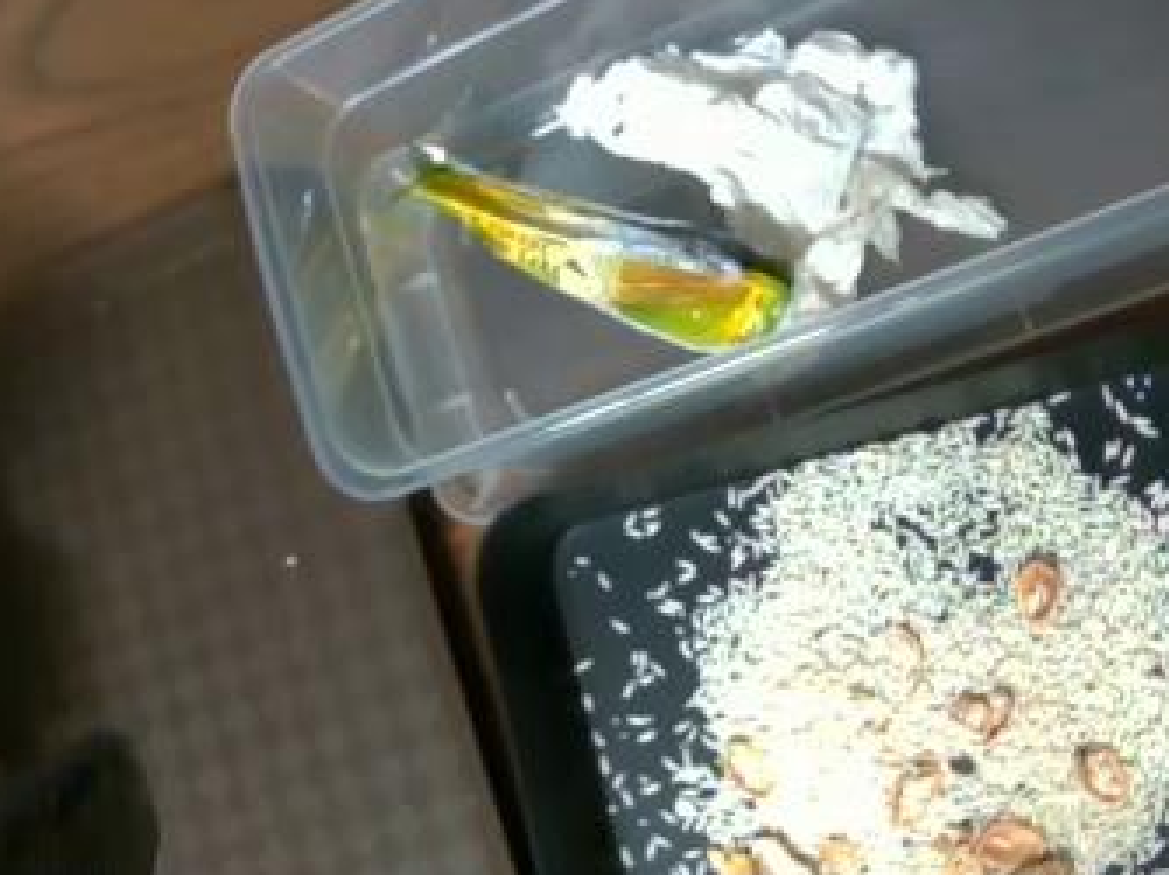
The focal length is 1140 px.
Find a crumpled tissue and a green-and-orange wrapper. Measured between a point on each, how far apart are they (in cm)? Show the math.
Crumpled tissue: at (761, 131), depth ≈ 35.0 cm
Green-and-orange wrapper: at (603, 253), depth ≈ 36.5 cm
Gap across the image ≈ 6.1 cm
Depth gap = 36.5 - 35.0 = 1.5 cm
Total distance = √(gap across the image² + depth gap²) = √(6.1² + 1.5²) = 6.3 cm
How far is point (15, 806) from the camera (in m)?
0.079
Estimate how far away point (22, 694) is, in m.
0.440
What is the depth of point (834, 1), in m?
0.378
